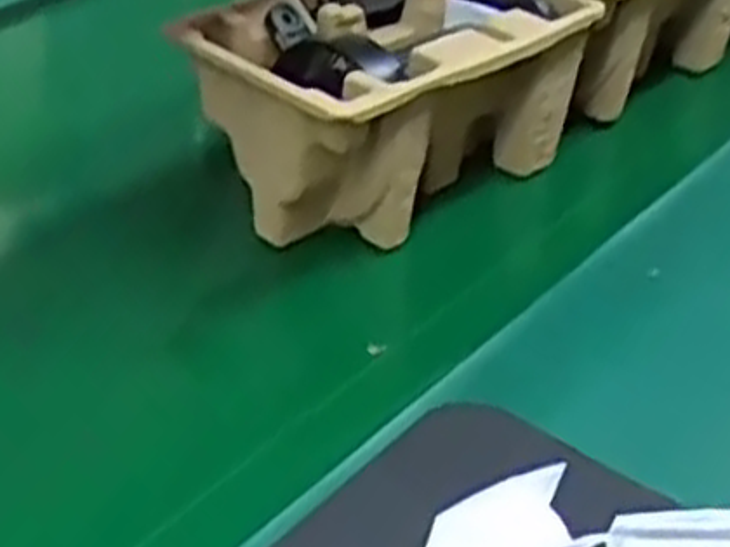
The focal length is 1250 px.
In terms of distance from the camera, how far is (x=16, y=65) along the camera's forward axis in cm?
127.3

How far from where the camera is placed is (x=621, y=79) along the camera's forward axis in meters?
0.823

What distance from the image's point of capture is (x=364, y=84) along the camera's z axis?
0.623 meters

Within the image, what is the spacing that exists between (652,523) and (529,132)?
1.093ft

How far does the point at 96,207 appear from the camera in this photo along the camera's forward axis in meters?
1.486

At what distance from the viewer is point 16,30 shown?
1229 mm

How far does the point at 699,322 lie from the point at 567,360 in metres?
0.106

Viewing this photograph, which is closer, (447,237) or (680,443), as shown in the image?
(680,443)

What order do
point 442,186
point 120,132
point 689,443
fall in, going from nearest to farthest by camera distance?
point 689,443 → point 442,186 → point 120,132

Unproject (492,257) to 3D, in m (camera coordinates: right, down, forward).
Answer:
(0.079, -0.010, 0.782)

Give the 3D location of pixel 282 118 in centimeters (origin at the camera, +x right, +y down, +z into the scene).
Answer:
(-4.2, -7.9, 63.2)

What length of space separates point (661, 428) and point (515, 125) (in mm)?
226

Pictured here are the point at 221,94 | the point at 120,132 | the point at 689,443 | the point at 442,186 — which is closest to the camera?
the point at 689,443

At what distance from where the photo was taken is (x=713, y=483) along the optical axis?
0.601 meters

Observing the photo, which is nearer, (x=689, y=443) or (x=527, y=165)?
(x=689, y=443)

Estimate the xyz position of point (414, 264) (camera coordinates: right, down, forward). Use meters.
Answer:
(0.028, -0.005, 0.717)

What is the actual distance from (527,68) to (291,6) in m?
0.138

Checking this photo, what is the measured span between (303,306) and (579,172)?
24.4 centimetres

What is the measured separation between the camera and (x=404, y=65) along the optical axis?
0.656 m

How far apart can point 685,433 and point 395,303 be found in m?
0.175

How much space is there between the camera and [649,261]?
68.5 centimetres

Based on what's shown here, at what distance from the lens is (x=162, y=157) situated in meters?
1.395

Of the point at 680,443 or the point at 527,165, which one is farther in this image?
the point at 527,165
